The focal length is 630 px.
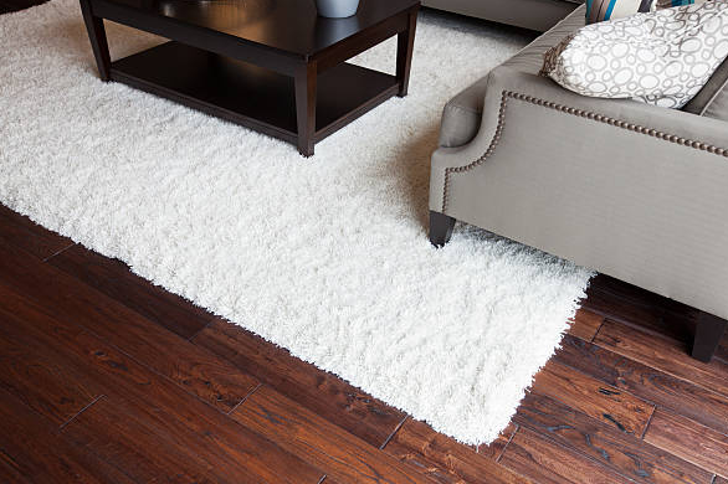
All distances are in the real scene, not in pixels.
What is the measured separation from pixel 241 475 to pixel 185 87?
1.94 metres

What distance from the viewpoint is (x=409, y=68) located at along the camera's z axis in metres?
2.85

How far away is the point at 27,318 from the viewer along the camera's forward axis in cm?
175

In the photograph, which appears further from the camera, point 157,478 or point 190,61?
point 190,61

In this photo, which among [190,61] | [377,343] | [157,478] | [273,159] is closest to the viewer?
[157,478]

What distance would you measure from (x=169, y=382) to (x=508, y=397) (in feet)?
2.80

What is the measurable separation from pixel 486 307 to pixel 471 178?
380mm

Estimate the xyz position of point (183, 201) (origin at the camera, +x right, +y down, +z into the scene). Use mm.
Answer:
(-633, -141, 2208)

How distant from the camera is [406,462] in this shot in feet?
4.72

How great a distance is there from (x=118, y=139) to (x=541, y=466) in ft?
6.55

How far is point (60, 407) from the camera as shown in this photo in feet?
4.96

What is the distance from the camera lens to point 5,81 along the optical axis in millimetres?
2923

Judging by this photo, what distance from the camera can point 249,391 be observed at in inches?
62.1

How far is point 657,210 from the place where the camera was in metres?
1.58

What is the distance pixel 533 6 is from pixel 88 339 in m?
2.70

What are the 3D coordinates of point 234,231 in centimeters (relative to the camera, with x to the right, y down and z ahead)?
(-43, -3, 208)

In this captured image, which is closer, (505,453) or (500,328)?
(505,453)

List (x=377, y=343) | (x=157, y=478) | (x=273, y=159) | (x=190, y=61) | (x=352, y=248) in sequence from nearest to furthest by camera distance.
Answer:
(x=157, y=478)
(x=377, y=343)
(x=352, y=248)
(x=273, y=159)
(x=190, y=61)

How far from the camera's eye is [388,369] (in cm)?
164

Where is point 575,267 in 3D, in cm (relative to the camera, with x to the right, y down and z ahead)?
(67, 8, 201)

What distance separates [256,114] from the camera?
2630mm

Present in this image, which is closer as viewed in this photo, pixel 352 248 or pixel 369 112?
pixel 352 248

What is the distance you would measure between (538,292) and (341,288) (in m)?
0.59
